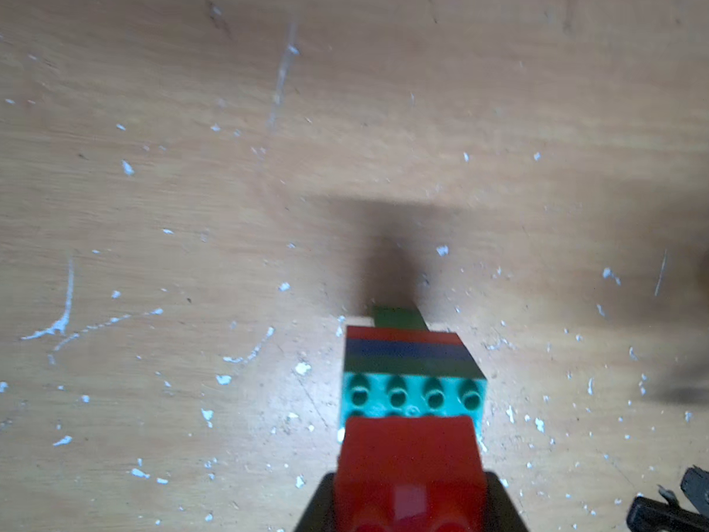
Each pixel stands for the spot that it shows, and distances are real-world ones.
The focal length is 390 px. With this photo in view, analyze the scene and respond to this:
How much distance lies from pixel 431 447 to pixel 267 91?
20.7cm

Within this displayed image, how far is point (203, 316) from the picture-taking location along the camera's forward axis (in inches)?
10.19

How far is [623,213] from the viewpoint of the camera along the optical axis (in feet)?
0.82

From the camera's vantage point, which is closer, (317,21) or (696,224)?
(317,21)

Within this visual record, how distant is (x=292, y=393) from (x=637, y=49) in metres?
0.30

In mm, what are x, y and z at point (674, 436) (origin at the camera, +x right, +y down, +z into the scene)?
(253, 126, 284)

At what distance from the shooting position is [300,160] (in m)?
0.24

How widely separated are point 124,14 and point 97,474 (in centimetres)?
26.4

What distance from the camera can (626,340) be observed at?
267 mm

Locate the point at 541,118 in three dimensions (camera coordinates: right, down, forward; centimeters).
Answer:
(11.9, -8.7, 23.6)

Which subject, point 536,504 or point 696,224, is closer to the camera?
point 696,224

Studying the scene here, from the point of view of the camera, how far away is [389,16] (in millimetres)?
225

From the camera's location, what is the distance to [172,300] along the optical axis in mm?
256

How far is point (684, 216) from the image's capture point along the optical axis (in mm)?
250

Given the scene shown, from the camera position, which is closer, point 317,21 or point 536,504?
point 317,21

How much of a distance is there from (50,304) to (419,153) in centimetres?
23.7

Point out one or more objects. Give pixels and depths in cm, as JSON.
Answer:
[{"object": "red brick", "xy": [409, 496], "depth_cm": 7.9}]

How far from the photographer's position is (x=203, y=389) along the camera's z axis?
0.27m
